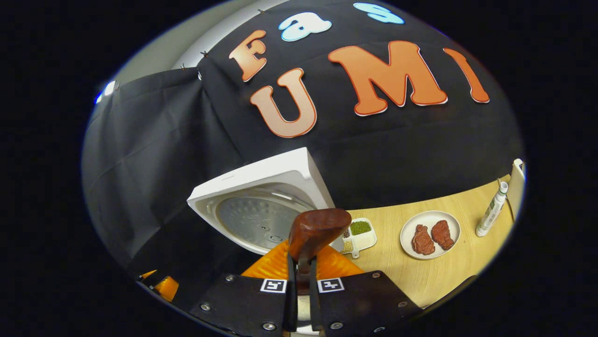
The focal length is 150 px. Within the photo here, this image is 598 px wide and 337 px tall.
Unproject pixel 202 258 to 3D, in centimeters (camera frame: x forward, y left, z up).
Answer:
(64.3, 61.8, -62.7)

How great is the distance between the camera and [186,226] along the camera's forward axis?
625mm

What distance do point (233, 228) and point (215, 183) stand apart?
104 mm

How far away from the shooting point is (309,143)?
0.585 meters

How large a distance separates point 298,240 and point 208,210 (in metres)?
0.186

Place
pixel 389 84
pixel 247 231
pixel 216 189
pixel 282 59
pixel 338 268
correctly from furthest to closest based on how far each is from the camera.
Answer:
pixel 282 59
pixel 389 84
pixel 247 231
pixel 216 189
pixel 338 268

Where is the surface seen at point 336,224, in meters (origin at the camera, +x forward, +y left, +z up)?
(0.075, -0.020, -0.032)

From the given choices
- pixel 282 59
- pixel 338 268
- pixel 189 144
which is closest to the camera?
pixel 338 268

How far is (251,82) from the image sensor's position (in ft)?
1.774

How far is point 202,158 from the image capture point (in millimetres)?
710

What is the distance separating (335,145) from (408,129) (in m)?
0.285

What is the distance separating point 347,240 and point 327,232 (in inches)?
17.23

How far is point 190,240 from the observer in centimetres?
62.2

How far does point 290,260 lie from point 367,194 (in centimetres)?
58.2

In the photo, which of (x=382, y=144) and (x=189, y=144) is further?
(x=189, y=144)

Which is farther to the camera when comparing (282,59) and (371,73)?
(282,59)

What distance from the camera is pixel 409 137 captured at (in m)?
0.406

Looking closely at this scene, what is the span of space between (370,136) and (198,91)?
3.314 feet

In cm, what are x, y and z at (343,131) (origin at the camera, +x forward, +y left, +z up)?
(50.7, -15.5, 16.5)

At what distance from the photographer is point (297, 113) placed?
54.0cm

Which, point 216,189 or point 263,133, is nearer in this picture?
point 216,189

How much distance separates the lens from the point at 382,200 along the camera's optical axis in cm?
57.3

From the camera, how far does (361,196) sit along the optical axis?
61.1 centimetres
